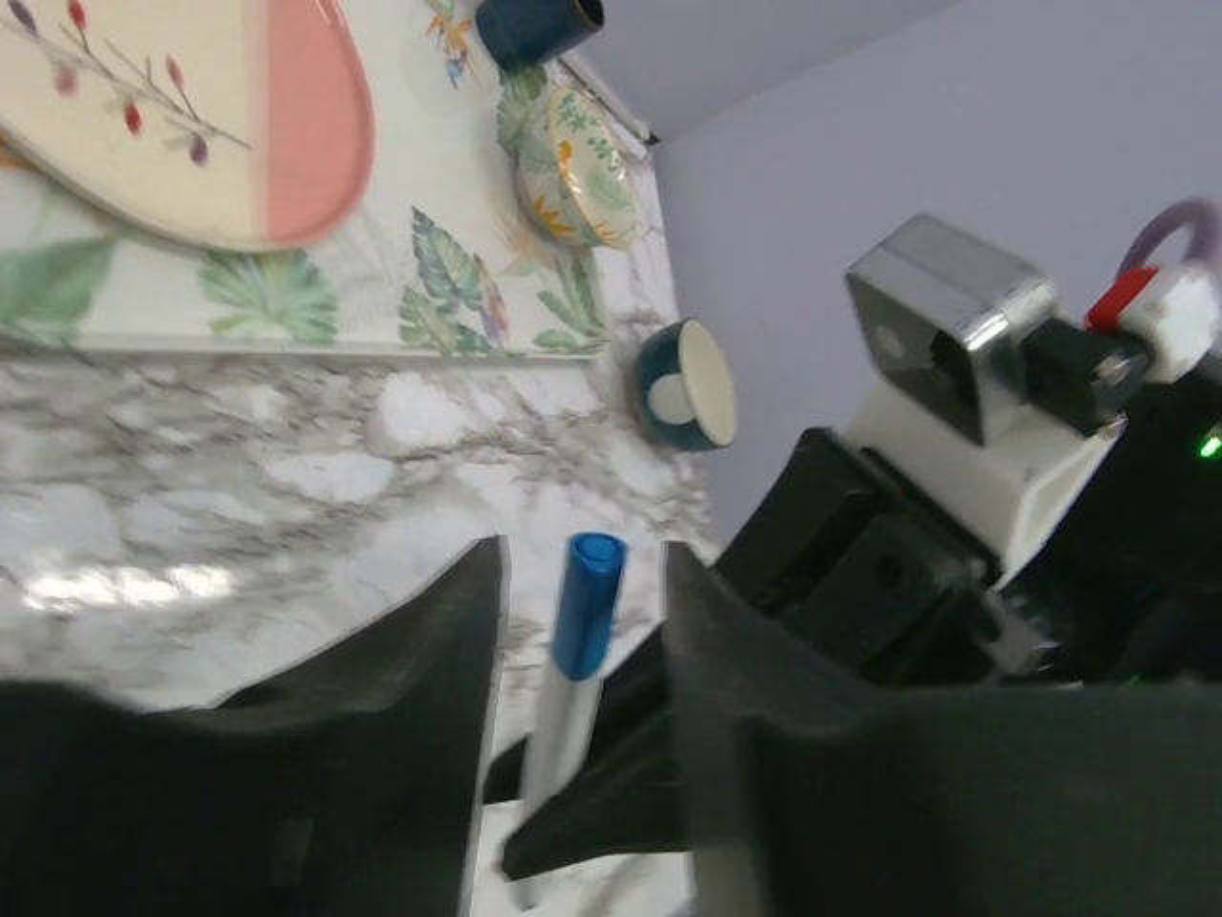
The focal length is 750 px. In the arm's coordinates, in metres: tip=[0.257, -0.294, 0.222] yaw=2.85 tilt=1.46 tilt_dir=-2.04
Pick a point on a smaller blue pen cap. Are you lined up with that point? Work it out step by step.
Smaller blue pen cap: pixel (596, 558)
Where the gripper would land if it went straight down: (584, 561)
Error right in the image: about -0.004 m
Error up in the image: about -0.001 m
Image right, in the arm's axes = (cos(yaw), sin(yaw)) = (cos(2.85), sin(2.85)) = (-0.958, 0.287)
Image up, in the arm's axes = (-sin(yaw), cos(yaw)) = (-0.287, -0.958)
Move = error right * image right + error up * image up = -0.004 * (-0.958, 0.287) + (-0.001) * (-0.287, -0.958) = (0.004, 0.000) m
Goal = tip + move = (0.257, -0.294) + (0.004, 0.000) = (0.261, -0.294) m
Distance to move = sqrt(0.004^2 + 0.000^2) = 0.004 m
Lined up (within 0.02 m)? 0.004 < 0.02, so yes
